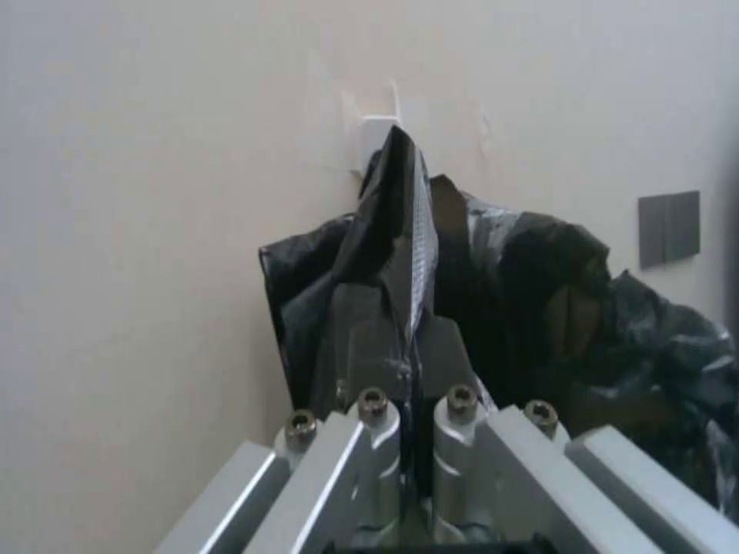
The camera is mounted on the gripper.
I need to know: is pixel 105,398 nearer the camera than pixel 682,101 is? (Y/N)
Y
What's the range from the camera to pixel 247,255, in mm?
331
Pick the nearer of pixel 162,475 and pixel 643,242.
pixel 162,475
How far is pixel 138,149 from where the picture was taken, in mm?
288
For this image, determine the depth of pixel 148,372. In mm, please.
302
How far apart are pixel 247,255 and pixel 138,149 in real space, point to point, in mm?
103
